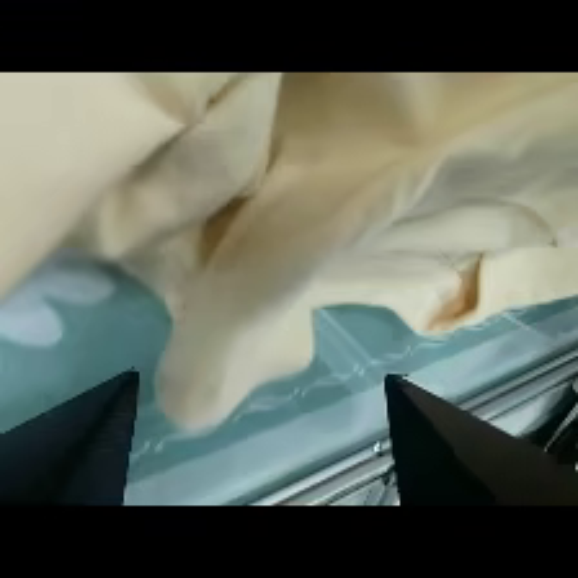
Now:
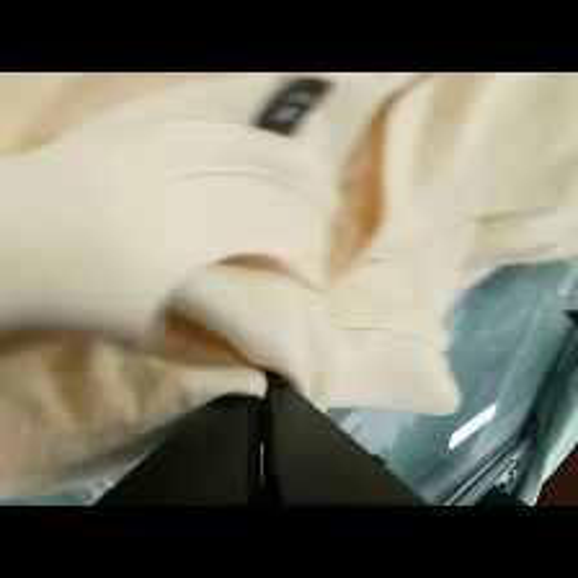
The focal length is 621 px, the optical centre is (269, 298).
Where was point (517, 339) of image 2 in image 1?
out of view
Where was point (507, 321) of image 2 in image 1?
out of view
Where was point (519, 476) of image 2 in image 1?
out of view
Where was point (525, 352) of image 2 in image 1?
out of view
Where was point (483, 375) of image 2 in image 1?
out of view
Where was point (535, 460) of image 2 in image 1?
out of view
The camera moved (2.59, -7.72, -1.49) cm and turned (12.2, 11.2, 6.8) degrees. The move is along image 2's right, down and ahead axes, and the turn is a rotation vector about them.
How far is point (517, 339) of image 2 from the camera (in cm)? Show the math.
Match in image 1: out of view, so can't triangulate
Depth by eye ~ 46.8 cm
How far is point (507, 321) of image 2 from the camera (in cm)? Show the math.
Match in image 1: out of view, so can't triangulate
Depth by eye ~ 43.3 cm
